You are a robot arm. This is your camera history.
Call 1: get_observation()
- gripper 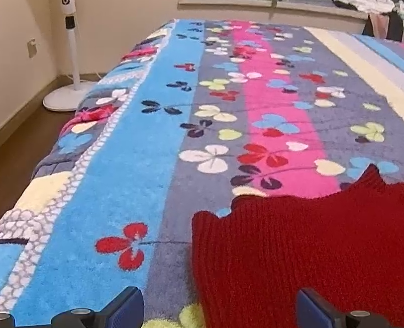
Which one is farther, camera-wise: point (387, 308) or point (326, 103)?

point (326, 103)

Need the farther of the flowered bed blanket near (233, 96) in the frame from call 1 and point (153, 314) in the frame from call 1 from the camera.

the flowered bed blanket near (233, 96) in the frame from call 1

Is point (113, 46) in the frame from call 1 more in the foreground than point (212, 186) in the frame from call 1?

nope

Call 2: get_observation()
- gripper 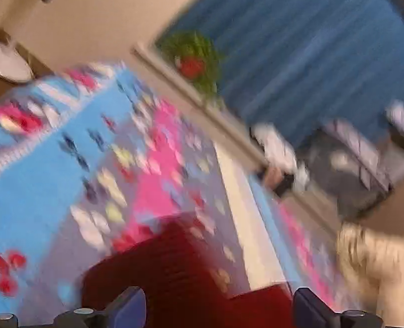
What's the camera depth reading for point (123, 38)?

approximately 197.8 centimetres

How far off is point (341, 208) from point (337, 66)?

approximately 111.5 centimetres

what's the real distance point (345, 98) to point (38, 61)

approximately 226.9 centimetres

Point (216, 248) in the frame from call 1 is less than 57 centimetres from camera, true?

yep

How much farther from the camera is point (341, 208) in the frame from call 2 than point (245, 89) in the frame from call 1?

177.0 centimetres

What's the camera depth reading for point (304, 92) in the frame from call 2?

approximately 278.2 centimetres

